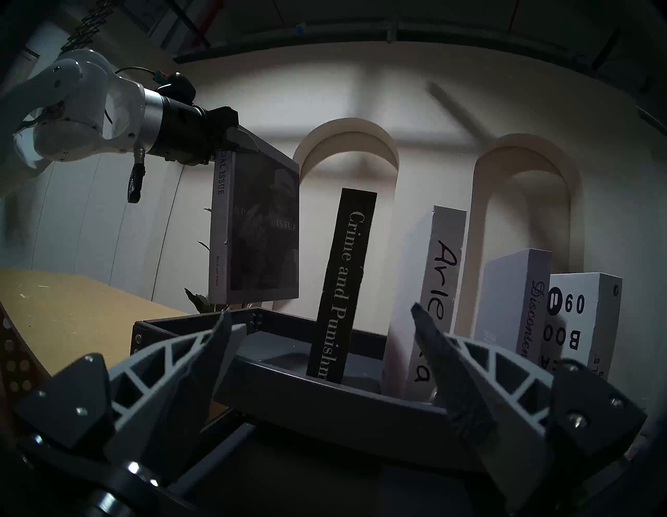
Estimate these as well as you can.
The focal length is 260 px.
[request] How far off is point (319,118) from whoever took this picture? (in feet) Digits only.
[reply] 6.2
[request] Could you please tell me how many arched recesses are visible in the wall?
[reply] There are two arched recesses in the wall.
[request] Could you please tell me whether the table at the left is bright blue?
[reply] No, it's tan.
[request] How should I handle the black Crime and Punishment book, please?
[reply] Please grip it gently but firmly by its sides and lift it straight up so it doesn't catch on the edge of the tray.
[request] Need depth of the spot at (325,391) from the camera. (in feet) Digits only.
[reply] 0.8
